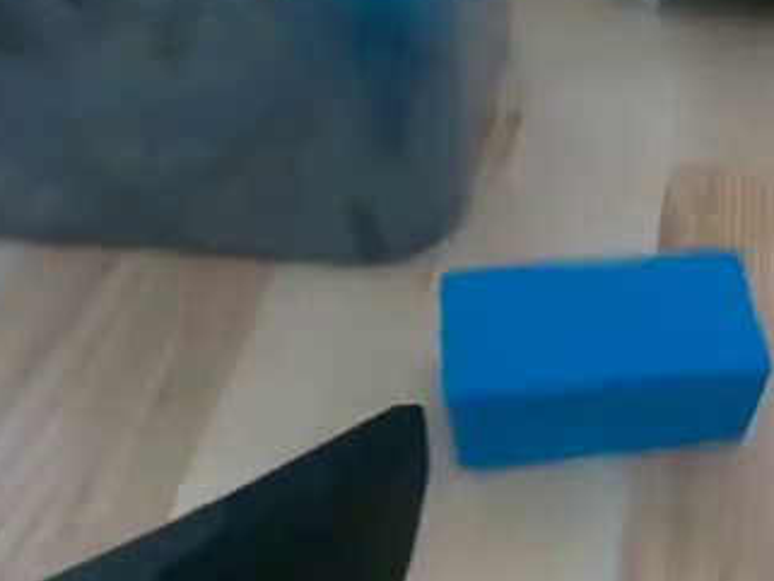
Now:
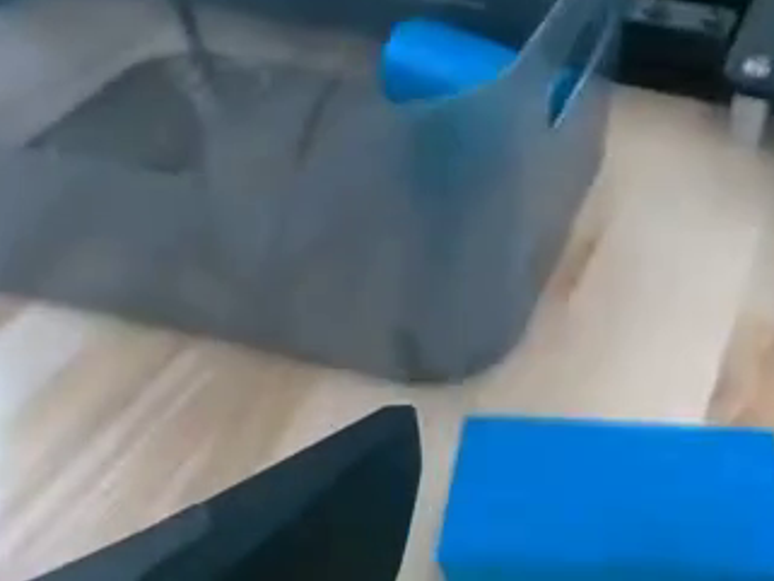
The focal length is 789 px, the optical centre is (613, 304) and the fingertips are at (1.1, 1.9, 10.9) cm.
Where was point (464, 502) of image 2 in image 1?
[458, 351]
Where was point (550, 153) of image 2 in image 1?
[476, 20]
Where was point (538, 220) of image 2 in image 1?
[473, 89]
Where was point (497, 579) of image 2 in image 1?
[500, 418]
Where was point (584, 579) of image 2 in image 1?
[590, 403]
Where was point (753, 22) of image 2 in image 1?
out of view
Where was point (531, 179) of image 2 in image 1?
[465, 45]
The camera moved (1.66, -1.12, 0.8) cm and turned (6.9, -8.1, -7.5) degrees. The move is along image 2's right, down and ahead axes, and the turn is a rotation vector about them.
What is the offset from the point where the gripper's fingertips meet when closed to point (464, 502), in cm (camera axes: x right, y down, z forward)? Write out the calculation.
Same point in image 1: (458, 351)
Lens distortion: small
Corrected for the turn = (458, 351) rotated by (-6.9, 8.1, 7.5) degrees = (559, 432)
Shift in x = 559 − 464 = 95 px
Pixels from centre = 559 − 613 = -54 px
Depth = (focal length × move right − pixels from centre × move ahead) ÷ shift = (789 × 1.66 − (-54) × 0.8) ÷ 95 = (1309.74 − (-43.2)) ÷ 95 = 1352.94 ÷ 95 = 14.2 cm
Right of the camera = (x − centre x) × depth ÷ focal length = (464 − 613) × 14.2 ÷ 789 = -2.7 cm
Down from the camera = (y − centre y) × depth ÷ focal length = (502 − 304) × 14.2 ÷ 789 = 3.6 cm
Offset = (right, down, depth) − fingertips = (-2.7, 3.6, 14.2) − (1.1, 1.9, 10.9) = (-3.8, 1.7, 3.3) cm
Between the fingers? no
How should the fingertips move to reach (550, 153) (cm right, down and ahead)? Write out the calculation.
Same point in image 1: (476, 20)
Lens distortion: small
Corrected for the turn = (476, 20) rotated by (-6.9, 8.1, 7.5) degrees = (622, 118)
Shift in x = 622 − 550 = 72 px
Pixels from centre = 622 − 613 = 9 px
Depth = (focal length × move right − pixels from centre × move ahead) ÷ shift = (789 × 1.66 − 9 × 0.8) ÷ 72 = (1309.74 − 7.2) ÷ 72 = 1302.54 ÷ 72 = 18.1 cm
Right of the camera = (x − centre x) × depth ÷ focal length = (550 − 613) × 18.1 ÷ 789 = -1.4 cm
Down from the camera = (y − centre y) × depth ÷ focal length = (153 − 304) × 18.1 ÷ 789 = -3.5 cm
Offset = (right, down, depth) − fingertips = (-1.4, -3.5, 18.1) − (1.1, 1.9, 10.9) = (-2.5, -5.4, 7.2) cm
Between the fingers? no
